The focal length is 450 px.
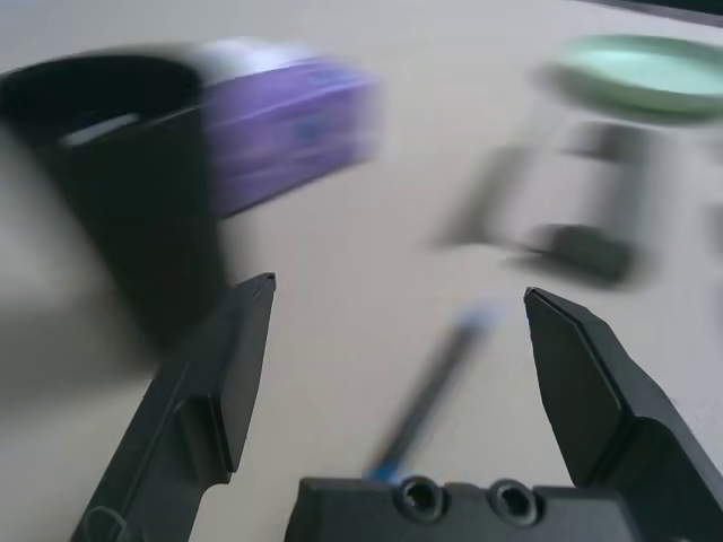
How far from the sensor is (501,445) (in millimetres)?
183

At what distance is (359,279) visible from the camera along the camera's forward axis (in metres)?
0.255

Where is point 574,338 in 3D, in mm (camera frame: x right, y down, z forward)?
(47, 14, 98)

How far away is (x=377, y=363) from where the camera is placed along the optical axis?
0.213 meters

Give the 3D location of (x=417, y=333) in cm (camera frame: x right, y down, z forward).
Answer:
(2.8, 3.1, 22.6)

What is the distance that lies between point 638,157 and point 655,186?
0.042m

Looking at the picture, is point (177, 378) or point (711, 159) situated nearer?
point (177, 378)

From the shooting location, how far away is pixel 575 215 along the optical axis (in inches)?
11.63

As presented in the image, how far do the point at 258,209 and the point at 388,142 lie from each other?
0.427 ft

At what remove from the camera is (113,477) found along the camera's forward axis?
64 millimetres

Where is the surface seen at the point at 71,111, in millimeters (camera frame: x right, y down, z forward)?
(-108, -61, 165)

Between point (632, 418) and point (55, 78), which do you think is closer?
point (632, 418)

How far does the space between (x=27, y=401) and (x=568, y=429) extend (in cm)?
22.5

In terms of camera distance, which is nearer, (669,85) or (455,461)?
(455,461)

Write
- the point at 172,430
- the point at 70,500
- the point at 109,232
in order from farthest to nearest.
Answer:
the point at 70,500 > the point at 109,232 > the point at 172,430

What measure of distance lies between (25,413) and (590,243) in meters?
0.312

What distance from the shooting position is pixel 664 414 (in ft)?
0.251

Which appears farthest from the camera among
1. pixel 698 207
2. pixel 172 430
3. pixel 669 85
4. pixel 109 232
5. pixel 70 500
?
pixel 669 85

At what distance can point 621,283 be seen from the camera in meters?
0.248

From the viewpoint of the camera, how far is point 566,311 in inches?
4.12

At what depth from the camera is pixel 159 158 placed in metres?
0.139

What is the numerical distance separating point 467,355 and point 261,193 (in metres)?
0.169

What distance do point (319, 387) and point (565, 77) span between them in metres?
0.440
